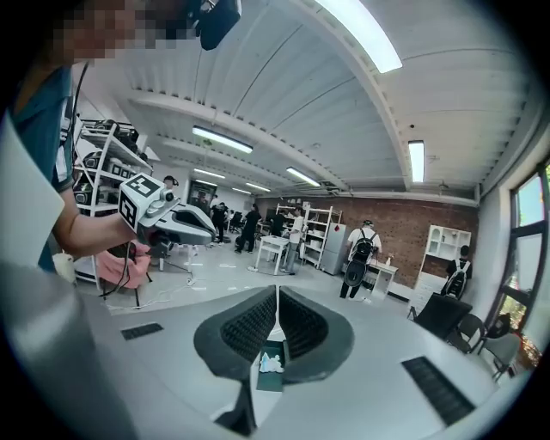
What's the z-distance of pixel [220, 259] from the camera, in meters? ~3.696 meters
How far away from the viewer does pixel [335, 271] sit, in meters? ~4.198 meters
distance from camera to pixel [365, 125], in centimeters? ~171.2 centimeters
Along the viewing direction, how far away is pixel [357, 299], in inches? ~102.8 inches
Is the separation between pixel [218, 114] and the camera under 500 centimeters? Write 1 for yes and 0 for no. 1
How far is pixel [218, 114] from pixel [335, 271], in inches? ~220.6 inches
